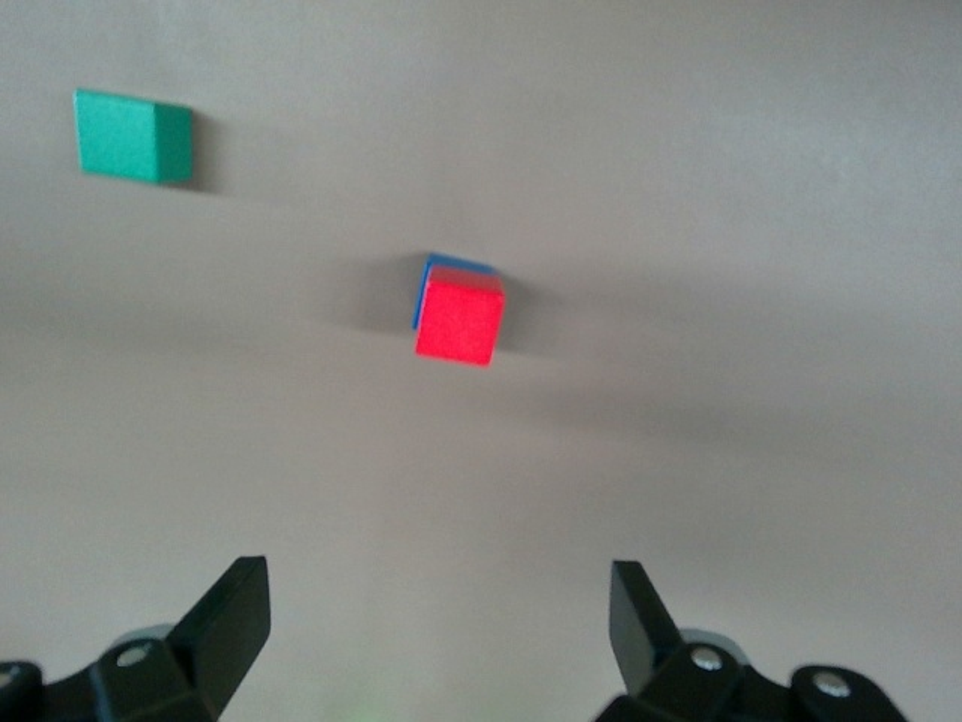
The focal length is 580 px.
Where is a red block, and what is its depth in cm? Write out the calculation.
Position in the image: (462, 304)
Edges: (453, 359), (468, 272)
Apparent size = √((468 − 453)² + (359 − 272)²) = 88 px
True size ≈ 6.0 cm
Depth = focal length × true size / apparent size = 580 × 6.0 / 88 = 39.5 cm
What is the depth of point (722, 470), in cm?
51.5
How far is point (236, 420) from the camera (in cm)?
48.4
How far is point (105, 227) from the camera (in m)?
0.426
